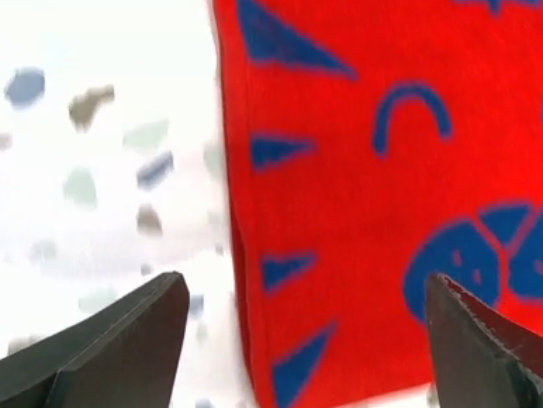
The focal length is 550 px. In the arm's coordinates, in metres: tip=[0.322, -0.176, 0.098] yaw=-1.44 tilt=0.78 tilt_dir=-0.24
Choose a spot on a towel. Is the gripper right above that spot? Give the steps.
Towel: at (455, 28)
Going straight down, the gripper lands at: (242, 229)
Gap right in the image ≈ 0.098 m
Gap up in the image ≈ 0.087 m
Image right, in the arm's axes = (cos(yaw), sin(yaw)) = (cos(-1.44), sin(-1.44)) = (0.130, -0.991)
Image up, in the arm's axes = (-sin(yaw), cos(yaw)) = (0.991, 0.130)
Move = gap right × image right + gap up × image up = 0.098 × (0.130, -0.991) + 0.087 × (0.991, 0.130) = (0.099, -0.086) m
Target = tip + move = (0.322, -0.176) + (0.099, -0.086) = (0.421, -0.262) m
Distance to move = √(0.099² + (-0.086)²) = 0.131 m
Lined up (within 0.02 m)? 0.131 ≥ 0.02, so no
